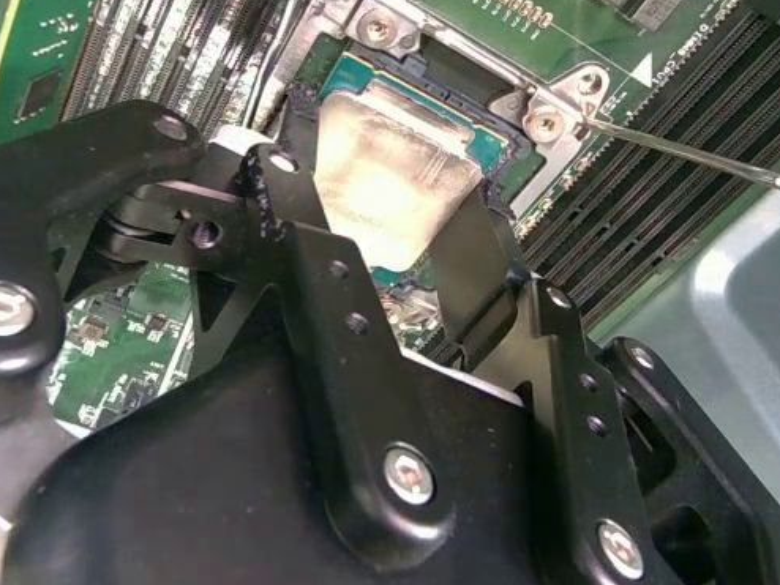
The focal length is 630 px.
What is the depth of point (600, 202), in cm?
16.4
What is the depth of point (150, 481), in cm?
5.5
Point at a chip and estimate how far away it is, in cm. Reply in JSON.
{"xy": [41, 90], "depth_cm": 13.0}
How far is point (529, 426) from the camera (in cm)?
8.8
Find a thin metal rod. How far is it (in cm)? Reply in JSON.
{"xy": [753, 174], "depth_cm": 10.6}
